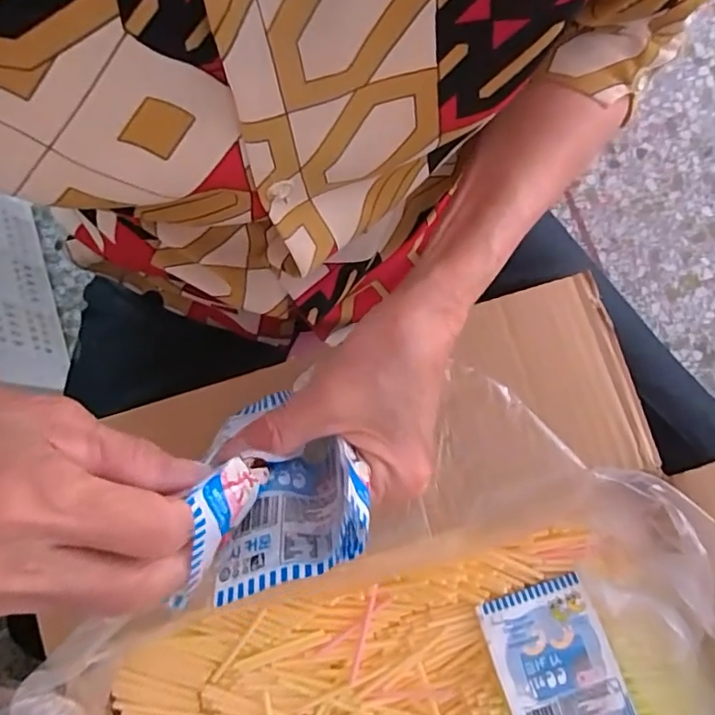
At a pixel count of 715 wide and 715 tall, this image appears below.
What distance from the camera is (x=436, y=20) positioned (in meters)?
0.197

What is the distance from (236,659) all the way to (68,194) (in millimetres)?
312

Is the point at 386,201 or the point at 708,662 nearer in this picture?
the point at 386,201

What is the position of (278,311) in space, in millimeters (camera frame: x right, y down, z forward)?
(-47, -29, 342)

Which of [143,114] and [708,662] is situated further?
[708,662]

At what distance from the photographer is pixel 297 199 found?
264mm

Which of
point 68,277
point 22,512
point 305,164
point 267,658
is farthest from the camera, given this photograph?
point 68,277

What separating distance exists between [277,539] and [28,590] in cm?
8.0

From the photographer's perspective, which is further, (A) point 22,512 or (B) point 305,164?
(B) point 305,164

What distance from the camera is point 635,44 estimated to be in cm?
27.3

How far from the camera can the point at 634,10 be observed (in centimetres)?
25.1

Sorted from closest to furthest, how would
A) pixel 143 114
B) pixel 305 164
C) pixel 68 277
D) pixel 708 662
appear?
1. pixel 143 114
2. pixel 305 164
3. pixel 708 662
4. pixel 68 277

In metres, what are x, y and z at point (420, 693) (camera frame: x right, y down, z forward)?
(0.041, 0.212, 0.371)

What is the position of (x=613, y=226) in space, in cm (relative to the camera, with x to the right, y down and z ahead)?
(49.1, -25.3, 104.8)

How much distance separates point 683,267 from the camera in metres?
1.034

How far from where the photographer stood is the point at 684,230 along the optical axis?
104.2cm

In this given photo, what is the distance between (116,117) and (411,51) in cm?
11.4

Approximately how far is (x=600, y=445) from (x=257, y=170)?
254mm

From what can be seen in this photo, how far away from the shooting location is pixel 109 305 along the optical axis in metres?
0.518

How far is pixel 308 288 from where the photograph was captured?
0.332 m

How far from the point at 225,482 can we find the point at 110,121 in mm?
143

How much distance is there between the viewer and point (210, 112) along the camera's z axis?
0.217 metres

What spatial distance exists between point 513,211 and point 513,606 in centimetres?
24.7
